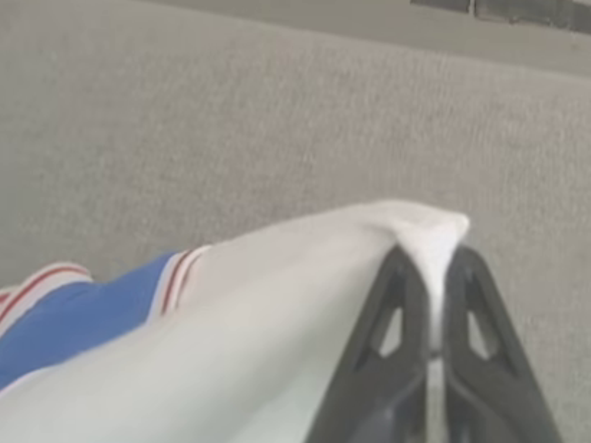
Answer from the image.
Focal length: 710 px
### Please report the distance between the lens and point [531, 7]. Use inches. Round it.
roughly 32 inches

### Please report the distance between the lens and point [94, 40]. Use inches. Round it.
roughly 14 inches

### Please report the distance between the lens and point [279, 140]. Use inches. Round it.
roughly 13 inches

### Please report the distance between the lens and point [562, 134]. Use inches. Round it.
roughly 13 inches

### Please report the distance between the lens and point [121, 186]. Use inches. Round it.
roughly 12 inches

